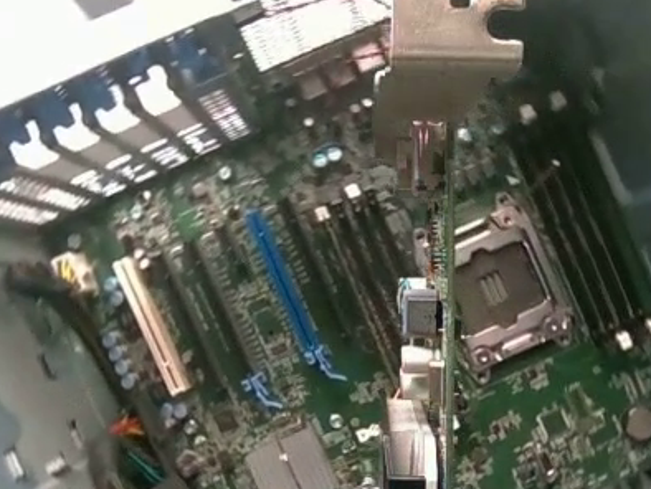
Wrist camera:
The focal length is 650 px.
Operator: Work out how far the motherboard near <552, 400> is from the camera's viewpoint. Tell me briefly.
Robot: 385 millimetres or so.
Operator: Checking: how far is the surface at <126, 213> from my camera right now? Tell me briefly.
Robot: Approximately 410 millimetres.
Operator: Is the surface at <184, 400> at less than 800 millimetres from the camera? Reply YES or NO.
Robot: YES
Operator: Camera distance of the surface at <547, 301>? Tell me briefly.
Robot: Around 386 millimetres.
